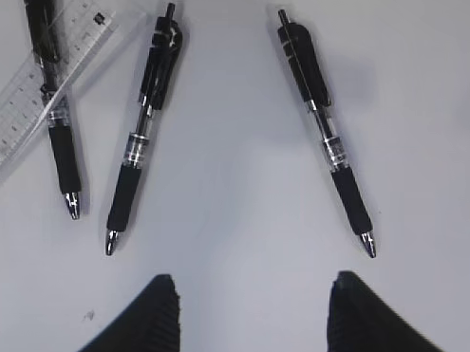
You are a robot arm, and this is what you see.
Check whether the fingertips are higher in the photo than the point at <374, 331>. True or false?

True

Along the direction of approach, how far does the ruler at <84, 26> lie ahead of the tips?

17.0 centimetres

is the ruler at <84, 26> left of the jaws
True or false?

True

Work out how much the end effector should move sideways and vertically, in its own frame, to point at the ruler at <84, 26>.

8.6 centimetres to the left, 4.9 centimetres up

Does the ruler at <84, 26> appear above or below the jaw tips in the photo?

Above

